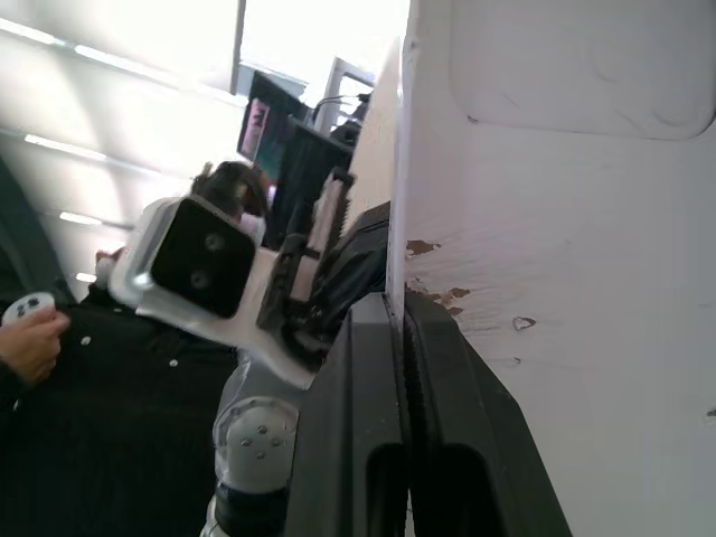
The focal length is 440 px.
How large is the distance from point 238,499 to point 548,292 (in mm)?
221

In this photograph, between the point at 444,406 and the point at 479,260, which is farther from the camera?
the point at 479,260

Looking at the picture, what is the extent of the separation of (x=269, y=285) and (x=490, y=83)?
0.111 m

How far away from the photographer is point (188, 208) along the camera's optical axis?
0.547 ft

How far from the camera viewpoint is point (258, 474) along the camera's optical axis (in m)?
0.256

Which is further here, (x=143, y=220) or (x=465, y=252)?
(x=143, y=220)

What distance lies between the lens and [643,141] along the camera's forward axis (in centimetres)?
15.2

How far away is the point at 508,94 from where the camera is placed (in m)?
0.144

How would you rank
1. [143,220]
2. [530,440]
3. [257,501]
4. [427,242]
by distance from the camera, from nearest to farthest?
[530,440]
[427,242]
[143,220]
[257,501]

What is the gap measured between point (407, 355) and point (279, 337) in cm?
11.7

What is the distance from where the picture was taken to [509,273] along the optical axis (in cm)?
13.0

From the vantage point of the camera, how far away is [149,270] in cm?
15.7

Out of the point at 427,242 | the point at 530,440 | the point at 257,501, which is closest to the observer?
the point at 530,440

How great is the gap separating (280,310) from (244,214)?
4.6cm

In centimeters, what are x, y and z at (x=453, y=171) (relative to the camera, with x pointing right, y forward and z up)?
(3.0, 13.3, 2.9)

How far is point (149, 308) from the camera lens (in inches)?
6.50

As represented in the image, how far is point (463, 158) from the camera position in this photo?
13.4cm

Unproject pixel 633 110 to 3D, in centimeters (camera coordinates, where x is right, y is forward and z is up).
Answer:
(9.8, 15.2, 5.5)

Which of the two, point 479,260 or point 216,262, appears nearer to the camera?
point 479,260

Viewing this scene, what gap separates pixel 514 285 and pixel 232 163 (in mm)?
134

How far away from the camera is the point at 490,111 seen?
141 millimetres

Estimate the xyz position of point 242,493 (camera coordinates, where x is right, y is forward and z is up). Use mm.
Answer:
(-65, 258, -133)
